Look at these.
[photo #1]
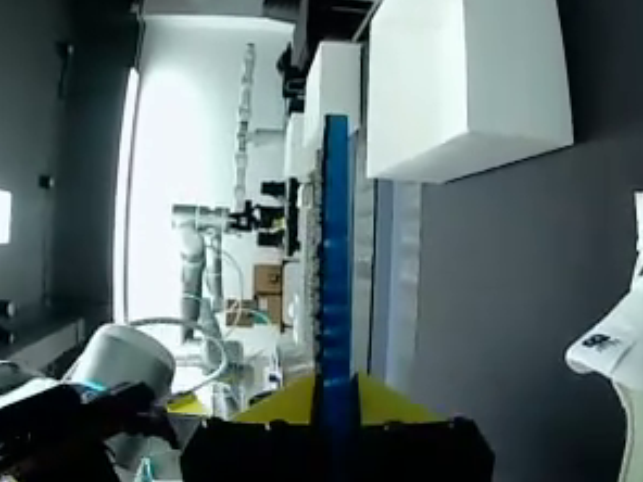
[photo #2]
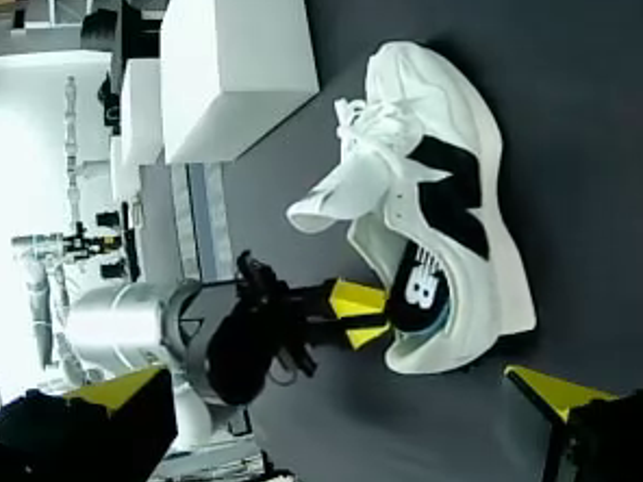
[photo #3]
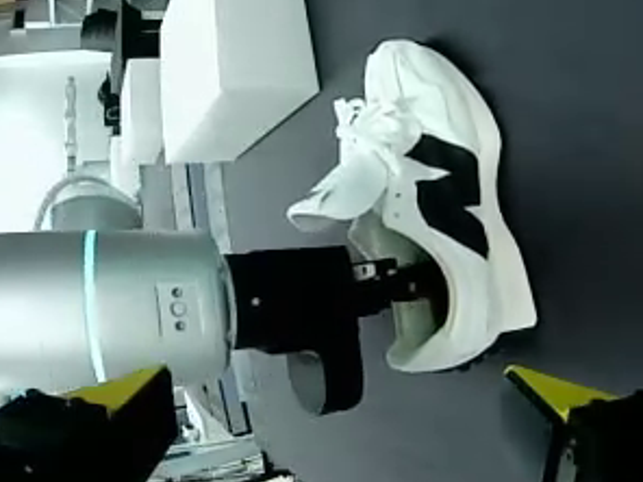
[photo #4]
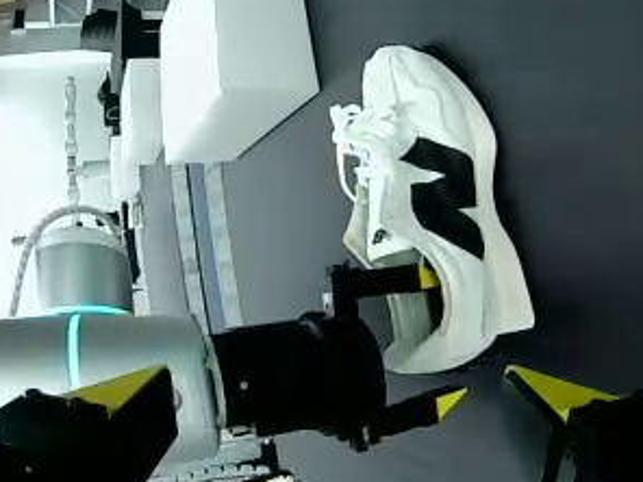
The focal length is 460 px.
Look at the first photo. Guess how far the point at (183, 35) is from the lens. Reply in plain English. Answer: The point at (183, 35) appears at a camera distance of 4.62 m.
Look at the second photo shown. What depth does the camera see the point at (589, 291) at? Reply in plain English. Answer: The range from the camera to the point at (589, 291) is 0.29 m.
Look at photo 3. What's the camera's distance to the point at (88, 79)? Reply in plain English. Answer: Along the camera's viewing axis, the point at (88, 79) is 4.26 m out.
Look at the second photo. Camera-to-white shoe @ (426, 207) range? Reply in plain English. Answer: The depth of the white shoe @ (426, 207) is 0.33 m.
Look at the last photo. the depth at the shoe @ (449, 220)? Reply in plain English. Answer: The picture puts the shoe @ (449, 220) at a depth of 0.34 m.
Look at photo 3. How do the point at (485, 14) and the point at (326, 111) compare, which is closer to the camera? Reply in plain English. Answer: Between the point at (485, 14) and the point at (326, 111), the one more in the foreground is the point at (485, 14).
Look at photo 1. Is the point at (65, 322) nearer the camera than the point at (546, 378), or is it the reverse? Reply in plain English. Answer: Comparing the point at (65, 322) with the point at (546, 378), the nearer to the camera is the point at (546, 378).
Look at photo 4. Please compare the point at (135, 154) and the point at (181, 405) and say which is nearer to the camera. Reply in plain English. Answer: Looking at the point at (135, 154) and the point at (181, 405), what sits nearer the lens is the point at (181, 405).
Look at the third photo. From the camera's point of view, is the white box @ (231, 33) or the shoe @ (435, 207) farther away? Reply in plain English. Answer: Of the shoe @ (435, 207) and the white box @ (231, 33), the one sitting further away is the white box.
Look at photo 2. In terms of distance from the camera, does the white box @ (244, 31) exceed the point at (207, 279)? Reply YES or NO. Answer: NO
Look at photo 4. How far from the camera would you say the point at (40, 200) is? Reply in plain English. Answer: Along the camera's viewing axis, the point at (40, 200) is 4.08 m out.
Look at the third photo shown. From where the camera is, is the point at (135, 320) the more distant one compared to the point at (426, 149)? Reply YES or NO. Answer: NO
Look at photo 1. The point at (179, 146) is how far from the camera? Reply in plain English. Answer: The point at (179, 146) appears at a camera distance of 4.66 m.
